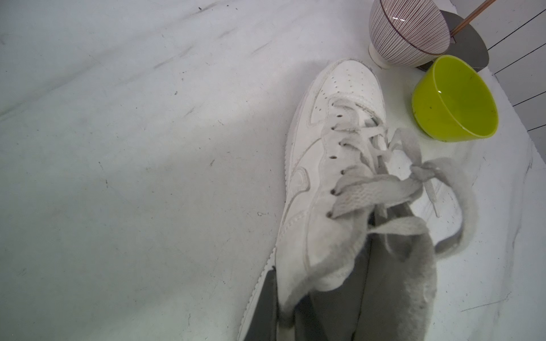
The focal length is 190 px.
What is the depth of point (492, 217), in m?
0.271
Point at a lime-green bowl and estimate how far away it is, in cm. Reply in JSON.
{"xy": [454, 100], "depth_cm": 28.6}
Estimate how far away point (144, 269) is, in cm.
13.7
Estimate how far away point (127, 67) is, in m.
0.169
